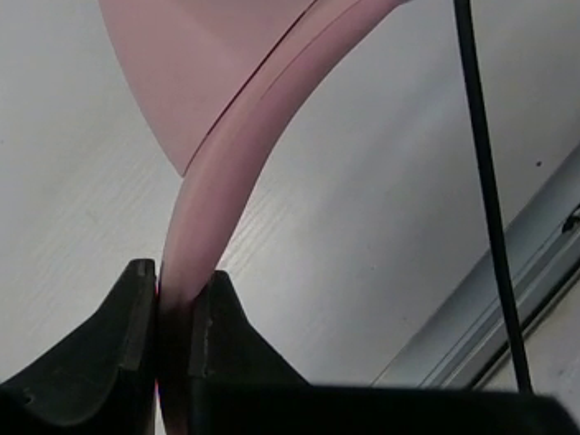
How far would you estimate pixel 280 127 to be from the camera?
120 mm

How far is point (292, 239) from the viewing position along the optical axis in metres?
0.368

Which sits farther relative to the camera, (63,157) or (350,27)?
(63,157)

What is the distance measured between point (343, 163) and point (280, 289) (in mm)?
78

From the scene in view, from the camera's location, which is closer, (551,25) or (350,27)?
(350,27)

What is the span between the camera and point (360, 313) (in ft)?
1.203

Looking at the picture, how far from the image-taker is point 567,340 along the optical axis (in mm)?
358

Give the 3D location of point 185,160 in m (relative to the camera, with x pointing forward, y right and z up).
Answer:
(0.131, -0.021, 0.012)

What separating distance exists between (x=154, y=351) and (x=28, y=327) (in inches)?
12.21

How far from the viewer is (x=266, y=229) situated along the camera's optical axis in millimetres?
368

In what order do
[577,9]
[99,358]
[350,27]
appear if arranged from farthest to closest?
[577,9] → [350,27] → [99,358]

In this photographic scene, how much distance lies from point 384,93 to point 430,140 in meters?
0.036

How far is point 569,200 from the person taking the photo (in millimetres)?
361

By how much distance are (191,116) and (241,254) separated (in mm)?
246

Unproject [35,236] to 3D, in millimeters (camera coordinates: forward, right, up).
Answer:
(375, -153, -12)

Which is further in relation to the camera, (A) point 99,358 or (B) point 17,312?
(B) point 17,312

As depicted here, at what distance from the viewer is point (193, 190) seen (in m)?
0.121

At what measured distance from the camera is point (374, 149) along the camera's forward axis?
364mm

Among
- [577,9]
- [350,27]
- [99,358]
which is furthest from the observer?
[577,9]

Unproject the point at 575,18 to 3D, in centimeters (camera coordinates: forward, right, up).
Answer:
(35.8, 14.9, 10.5)

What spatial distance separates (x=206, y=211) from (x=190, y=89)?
0.025 metres

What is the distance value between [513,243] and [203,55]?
0.279m

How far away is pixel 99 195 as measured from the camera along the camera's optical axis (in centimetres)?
37.3
